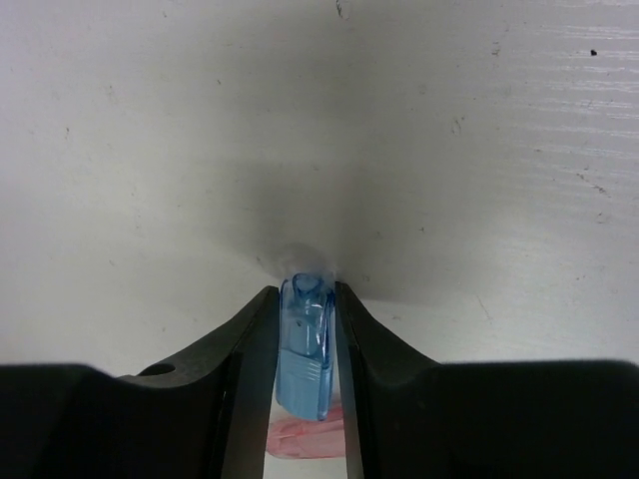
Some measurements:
Q1. The surface at (416, 219) further away than the surface at (449, 35)? Answer in JSON.
A1. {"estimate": true}

Q2. At what distance from the camera does the surface at (11, 293) appear, in m? Answer in JSON.
A2. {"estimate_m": 0.259}

Q3. In this picture, how far from the camera is the surface at (303, 201), in m? Answer in JSON.
A3. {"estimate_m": 0.134}

Q4. Quick one: depth of the surface at (454, 321), in m? Answer in JSON.
A4. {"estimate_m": 0.140}

Q5. What's the camera's distance to the surface at (300, 222), in m? Answer in JSON.
A5. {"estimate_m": 0.140}

